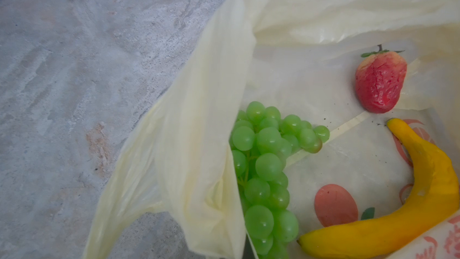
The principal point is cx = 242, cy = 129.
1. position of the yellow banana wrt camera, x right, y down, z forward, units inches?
(5.7, 2.6, 6.3)
